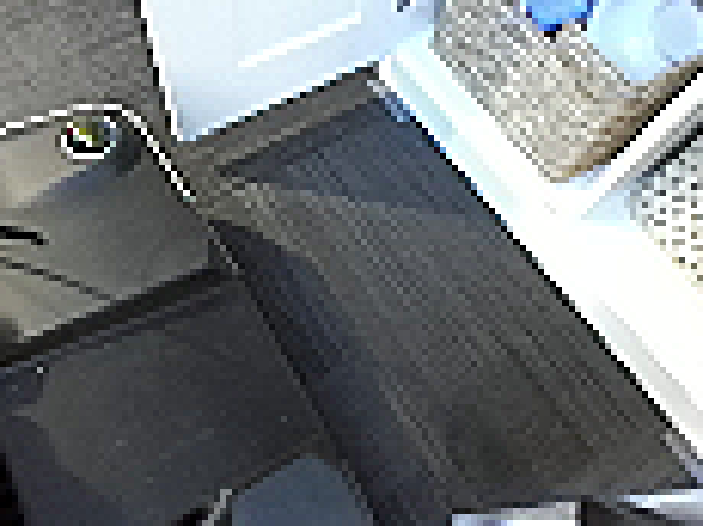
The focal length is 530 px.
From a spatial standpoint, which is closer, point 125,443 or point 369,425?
point 125,443

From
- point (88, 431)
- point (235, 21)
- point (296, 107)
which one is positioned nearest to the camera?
point (88, 431)

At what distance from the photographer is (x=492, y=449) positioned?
28.99 inches

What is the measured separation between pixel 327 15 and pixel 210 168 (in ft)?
0.978

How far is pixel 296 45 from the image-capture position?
75.5 centimetres

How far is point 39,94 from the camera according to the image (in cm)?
87.4

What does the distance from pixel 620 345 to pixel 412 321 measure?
11.76 inches

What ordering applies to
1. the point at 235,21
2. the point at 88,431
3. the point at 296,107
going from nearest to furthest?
the point at 88,431, the point at 235,21, the point at 296,107

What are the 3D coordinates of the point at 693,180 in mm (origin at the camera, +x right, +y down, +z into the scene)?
(430, -104, 693)

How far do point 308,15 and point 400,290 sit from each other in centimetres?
41.1

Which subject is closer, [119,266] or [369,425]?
[119,266]

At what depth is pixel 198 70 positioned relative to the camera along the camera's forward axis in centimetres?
68.9

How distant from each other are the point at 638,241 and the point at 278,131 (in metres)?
0.585

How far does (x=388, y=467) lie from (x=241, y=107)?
1.830 feet

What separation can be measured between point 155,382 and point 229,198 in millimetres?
418

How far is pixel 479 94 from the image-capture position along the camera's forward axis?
2.752 feet

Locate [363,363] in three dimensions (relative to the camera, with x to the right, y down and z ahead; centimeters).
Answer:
(1.7, 14.3, 76.2)

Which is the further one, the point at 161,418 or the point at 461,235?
the point at 461,235

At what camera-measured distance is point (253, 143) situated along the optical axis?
88.6cm

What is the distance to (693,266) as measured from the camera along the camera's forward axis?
0.755 meters

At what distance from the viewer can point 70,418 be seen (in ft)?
1.462

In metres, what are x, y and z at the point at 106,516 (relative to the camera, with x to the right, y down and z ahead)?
(-0.198, 0.206, 0.421)

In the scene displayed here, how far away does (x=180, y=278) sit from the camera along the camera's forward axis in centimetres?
50.0
